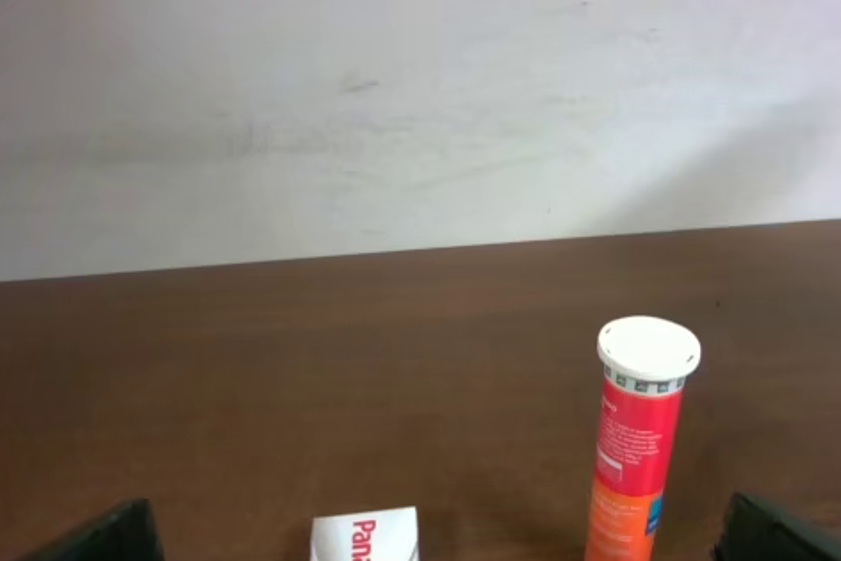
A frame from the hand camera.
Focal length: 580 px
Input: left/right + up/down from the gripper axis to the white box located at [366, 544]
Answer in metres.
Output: It's 0.035 metres to the left and 0.134 metres down.
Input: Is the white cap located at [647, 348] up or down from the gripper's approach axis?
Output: It's down.
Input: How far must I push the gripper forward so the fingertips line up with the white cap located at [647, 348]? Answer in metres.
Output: Roughly 0.105 metres.
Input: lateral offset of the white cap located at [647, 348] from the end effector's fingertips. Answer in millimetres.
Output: From here, 71 millimetres to the right.
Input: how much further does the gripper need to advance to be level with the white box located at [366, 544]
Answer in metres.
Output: 0.120 metres or so.
